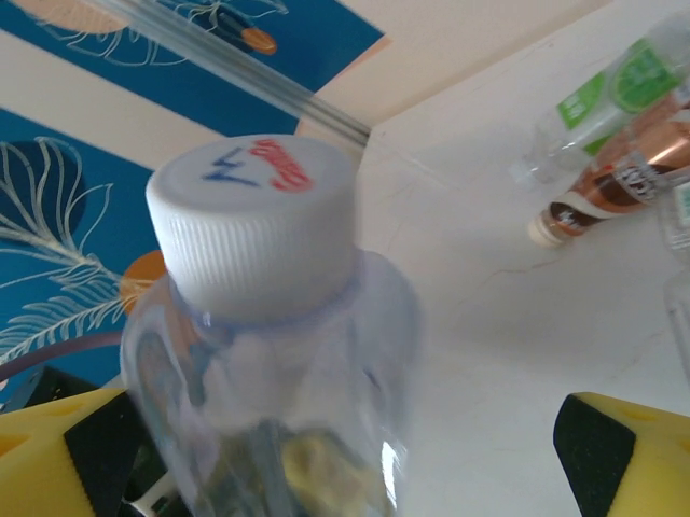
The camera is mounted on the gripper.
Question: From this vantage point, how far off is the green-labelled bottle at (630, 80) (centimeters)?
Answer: 30.7

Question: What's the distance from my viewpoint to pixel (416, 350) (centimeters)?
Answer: 49.3

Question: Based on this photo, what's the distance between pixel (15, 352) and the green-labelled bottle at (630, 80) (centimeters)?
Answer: 80.5

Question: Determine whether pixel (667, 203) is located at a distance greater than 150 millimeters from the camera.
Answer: Yes.

